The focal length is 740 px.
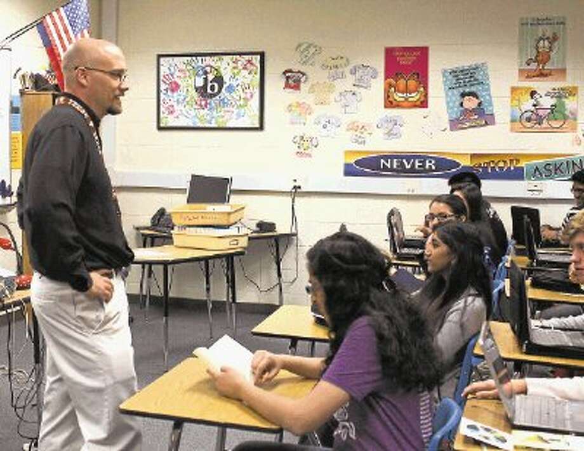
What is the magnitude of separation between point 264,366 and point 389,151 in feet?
14.5

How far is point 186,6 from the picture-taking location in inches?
266

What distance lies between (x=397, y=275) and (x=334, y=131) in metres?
3.04

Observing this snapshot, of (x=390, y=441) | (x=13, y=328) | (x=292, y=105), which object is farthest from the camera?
(x=292, y=105)

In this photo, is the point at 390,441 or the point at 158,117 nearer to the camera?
the point at 390,441

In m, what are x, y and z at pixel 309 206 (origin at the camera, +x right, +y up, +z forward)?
(0.15, 0.17, 6.53)

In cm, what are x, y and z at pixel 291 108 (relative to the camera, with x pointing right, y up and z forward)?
(0, 103, 653)

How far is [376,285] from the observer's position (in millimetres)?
1888

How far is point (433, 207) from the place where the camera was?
14.7 feet

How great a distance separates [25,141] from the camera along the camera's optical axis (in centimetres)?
571

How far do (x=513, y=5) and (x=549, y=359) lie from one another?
4.18 metres

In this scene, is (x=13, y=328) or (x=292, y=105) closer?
(x=13, y=328)

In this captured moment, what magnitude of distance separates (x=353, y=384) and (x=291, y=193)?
487cm

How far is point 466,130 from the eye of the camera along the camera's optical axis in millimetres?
6184

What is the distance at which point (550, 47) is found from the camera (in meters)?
5.98

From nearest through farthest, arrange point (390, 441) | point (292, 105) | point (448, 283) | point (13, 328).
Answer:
point (390, 441) → point (448, 283) → point (13, 328) → point (292, 105)

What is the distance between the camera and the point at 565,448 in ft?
5.63

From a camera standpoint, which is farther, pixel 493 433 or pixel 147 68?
pixel 147 68

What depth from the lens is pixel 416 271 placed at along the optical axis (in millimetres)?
5391

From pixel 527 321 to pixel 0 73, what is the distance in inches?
176

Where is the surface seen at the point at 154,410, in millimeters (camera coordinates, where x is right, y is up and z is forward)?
(-360, -484, 1946)

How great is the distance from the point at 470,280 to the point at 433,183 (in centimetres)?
354

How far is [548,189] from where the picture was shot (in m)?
6.04
